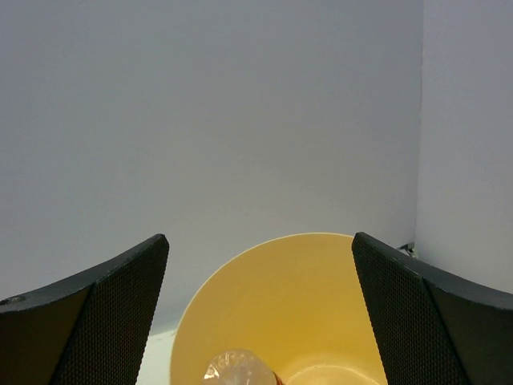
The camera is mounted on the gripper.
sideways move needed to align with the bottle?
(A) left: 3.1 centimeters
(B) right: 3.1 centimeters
(A) left: 3.1 centimeters
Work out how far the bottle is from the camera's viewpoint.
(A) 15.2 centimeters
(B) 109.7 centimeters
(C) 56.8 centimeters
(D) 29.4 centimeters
(D) 29.4 centimeters
